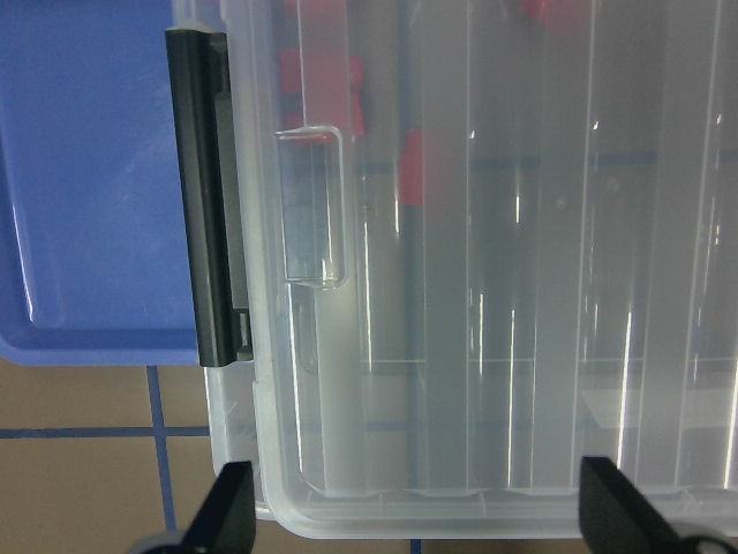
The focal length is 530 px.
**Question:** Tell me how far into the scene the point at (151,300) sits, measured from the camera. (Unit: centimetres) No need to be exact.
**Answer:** Approx. 47 centimetres.

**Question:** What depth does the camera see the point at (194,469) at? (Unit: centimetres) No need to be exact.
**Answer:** Approx. 51 centimetres.

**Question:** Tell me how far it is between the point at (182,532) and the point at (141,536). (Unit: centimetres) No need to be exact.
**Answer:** Approx. 4 centimetres.

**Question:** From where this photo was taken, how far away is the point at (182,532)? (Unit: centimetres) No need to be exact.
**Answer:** Approx. 53 centimetres.

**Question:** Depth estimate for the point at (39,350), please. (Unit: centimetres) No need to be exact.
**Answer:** Approx. 46 centimetres.

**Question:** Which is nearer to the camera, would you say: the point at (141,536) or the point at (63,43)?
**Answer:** The point at (63,43).

